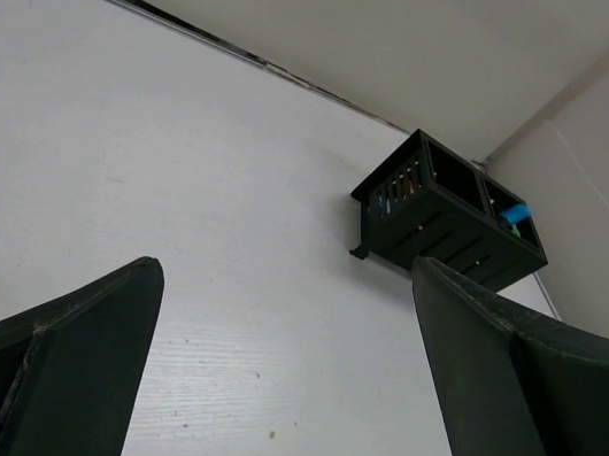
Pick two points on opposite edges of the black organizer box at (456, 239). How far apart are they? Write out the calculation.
Physical size ≈ 21.5 cm
Opposite edges: (367, 178), (515, 279)
Size in the image = √((515 - 367)² + (279 - 178)²) = 179 px
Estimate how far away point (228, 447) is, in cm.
32.1
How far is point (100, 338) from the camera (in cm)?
10.4
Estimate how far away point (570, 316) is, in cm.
79.3
